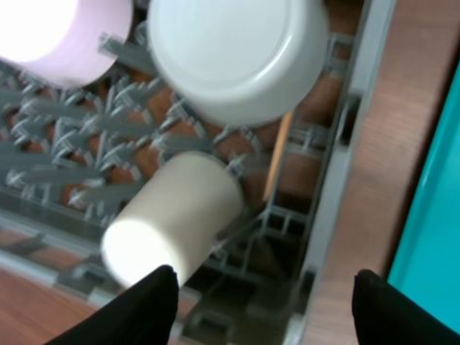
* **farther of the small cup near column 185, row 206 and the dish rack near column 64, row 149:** The dish rack
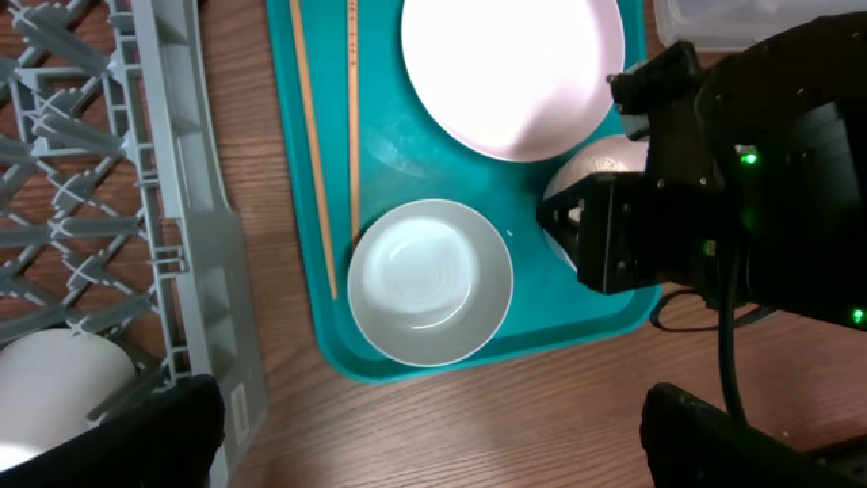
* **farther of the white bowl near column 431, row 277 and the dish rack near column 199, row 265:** The white bowl
